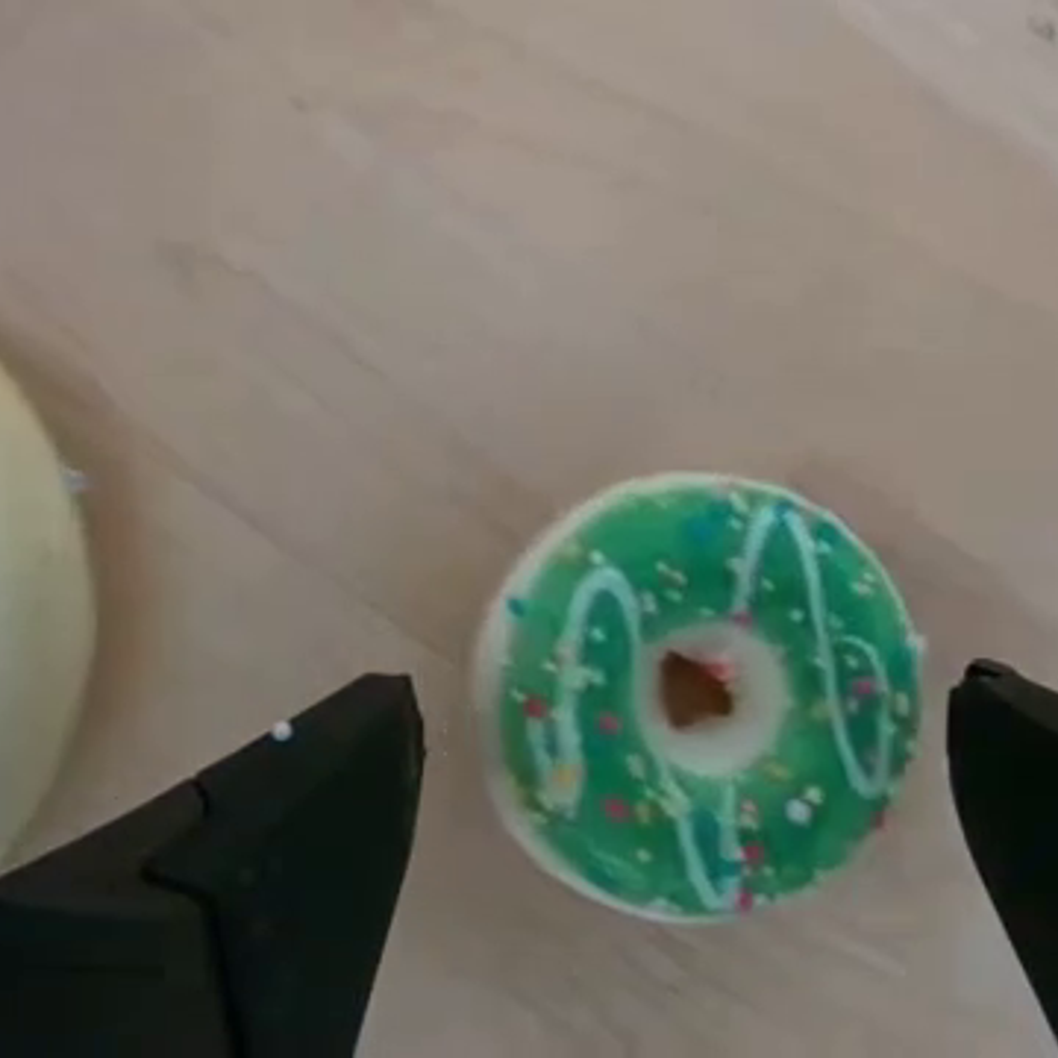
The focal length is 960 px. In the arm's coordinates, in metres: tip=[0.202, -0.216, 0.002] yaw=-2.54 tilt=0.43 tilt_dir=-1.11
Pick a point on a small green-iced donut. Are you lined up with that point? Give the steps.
Small green-iced donut: at (697, 692)
Spot straight below the gripper: (689, 701)
Gap right in the picture ≈ -0.001 m
Gap up in the picture ≈ 0.002 m
Picture right, in the arm's axes = (cos(yaw), sin(yaw)) = (cos(-2.54), sin(-2.54)) = (-0.824, -0.566)
Picture up, in the arm's axes = (-sin(yaw), cos(yaw)) = (0.566, -0.824)
Move = gap right × picture right + gap up × picture up = -0.001 × (-0.824, -0.566) + 0.002 × (0.566, -0.824) = (0.002, -0.001) m
Target = tip + move = (0.202, -0.216) + (0.002, -0.001) = (0.204, -0.217) m
Distance to move = √(0.002² + (-0.001)²) = 0.002 m
Lined up (within 0.02 m)? 0.002 < 0.02, so yes
